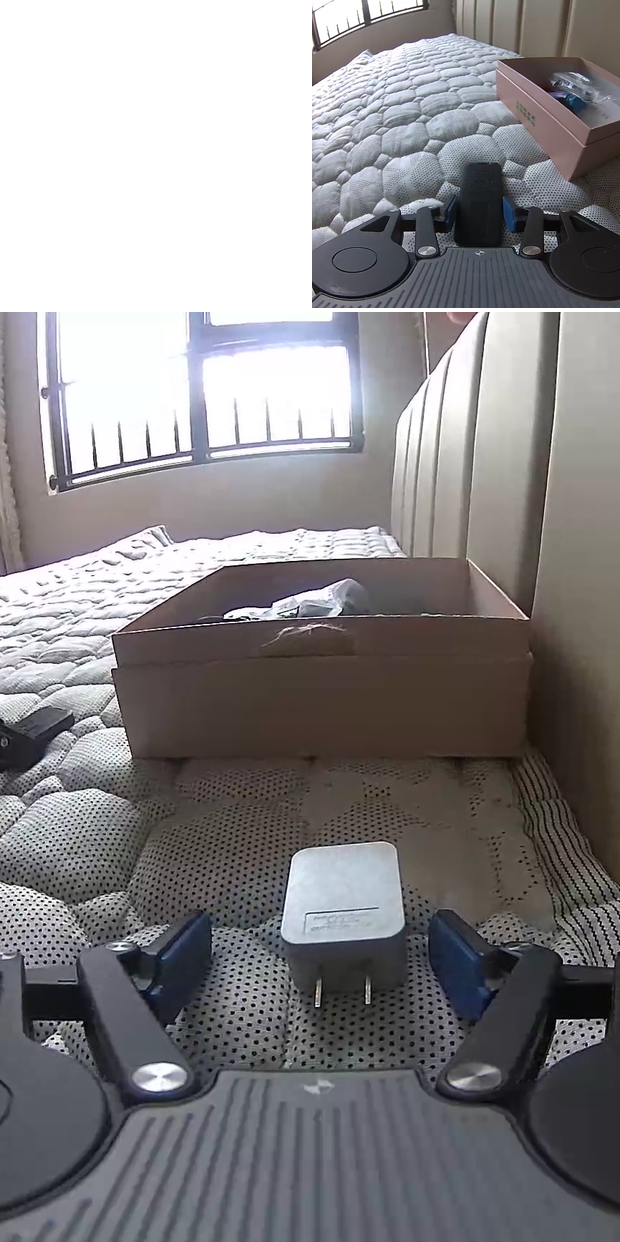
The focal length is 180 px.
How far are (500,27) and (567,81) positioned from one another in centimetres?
47.5

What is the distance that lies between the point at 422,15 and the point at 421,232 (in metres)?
2.085

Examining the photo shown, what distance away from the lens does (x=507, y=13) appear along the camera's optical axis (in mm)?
445

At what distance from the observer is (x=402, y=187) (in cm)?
17.7

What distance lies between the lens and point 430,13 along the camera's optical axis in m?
1.432

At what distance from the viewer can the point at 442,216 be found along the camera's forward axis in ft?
0.321

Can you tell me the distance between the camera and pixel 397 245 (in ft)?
0.205

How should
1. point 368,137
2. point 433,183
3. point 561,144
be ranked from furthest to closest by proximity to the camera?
point 368,137 > point 433,183 > point 561,144

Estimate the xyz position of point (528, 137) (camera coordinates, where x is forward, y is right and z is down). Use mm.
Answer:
(212, 78, -22)

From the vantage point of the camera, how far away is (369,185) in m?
0.182

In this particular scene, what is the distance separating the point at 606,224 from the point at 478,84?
0.325m

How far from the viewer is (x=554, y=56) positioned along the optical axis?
35.0cm

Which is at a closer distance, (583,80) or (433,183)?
(433,183)

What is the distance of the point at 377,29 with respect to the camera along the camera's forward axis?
1.360 m

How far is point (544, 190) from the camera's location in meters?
0.157

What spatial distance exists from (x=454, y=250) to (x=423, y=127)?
207 millimetres

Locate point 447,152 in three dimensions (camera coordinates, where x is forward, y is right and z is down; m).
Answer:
(0.207, -0.021, -0.002)

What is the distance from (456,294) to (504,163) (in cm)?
15.6

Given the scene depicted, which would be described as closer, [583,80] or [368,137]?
[583,80]

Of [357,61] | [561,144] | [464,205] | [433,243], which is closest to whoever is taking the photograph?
[433,243]

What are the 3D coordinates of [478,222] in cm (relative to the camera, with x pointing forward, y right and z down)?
(12.6, 0.9, 5.1)

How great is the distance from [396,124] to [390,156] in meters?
0.072
